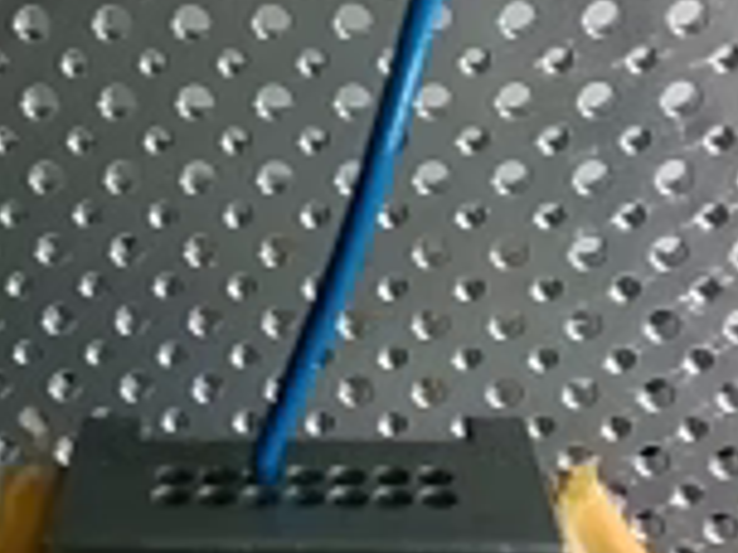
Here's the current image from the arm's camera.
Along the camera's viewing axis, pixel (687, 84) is 367 mm out.
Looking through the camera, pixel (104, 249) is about 383 mm away.
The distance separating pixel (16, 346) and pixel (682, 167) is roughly 182 mm.
